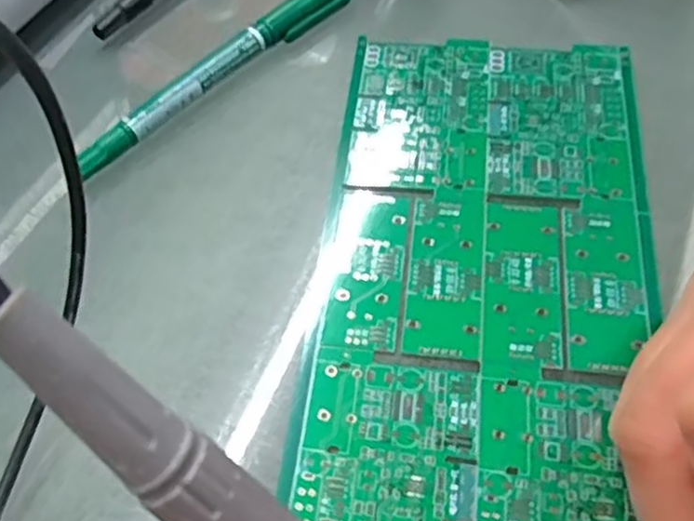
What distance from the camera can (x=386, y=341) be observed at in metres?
0.209

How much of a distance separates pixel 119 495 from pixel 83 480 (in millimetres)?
11

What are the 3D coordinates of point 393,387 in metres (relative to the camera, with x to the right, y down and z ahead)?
(0.013, 0.035, 0.199)

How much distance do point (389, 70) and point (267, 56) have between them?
0.048 m

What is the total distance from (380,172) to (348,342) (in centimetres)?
6.8

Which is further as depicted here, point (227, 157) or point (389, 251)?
point (227, 157)

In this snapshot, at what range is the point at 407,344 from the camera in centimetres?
20.8

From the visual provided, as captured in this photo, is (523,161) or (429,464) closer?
(429,464)

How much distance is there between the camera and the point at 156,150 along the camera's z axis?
0.260 m

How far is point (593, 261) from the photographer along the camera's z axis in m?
0.225

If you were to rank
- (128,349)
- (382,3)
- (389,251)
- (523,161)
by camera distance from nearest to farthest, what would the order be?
(128,349)
(389,251)
(523,161)
(382,3)

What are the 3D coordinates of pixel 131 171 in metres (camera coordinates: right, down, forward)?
(-0.076, -0.031, 0.255)

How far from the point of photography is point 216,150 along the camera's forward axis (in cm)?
26.0

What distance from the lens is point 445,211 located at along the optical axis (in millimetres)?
239

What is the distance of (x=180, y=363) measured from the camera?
20.5 centimetres

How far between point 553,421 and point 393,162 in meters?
0.104

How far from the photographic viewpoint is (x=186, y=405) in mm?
197

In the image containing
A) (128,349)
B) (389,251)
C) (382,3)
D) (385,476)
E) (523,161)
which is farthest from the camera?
(382,3)

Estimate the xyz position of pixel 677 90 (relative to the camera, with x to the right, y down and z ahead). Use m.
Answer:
(0.119, -0.060, 0.277)

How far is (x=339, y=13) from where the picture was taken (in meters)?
0.307

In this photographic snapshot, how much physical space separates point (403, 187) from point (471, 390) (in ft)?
0.255

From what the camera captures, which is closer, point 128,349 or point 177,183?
point 128,349

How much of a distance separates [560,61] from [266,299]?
148 mm
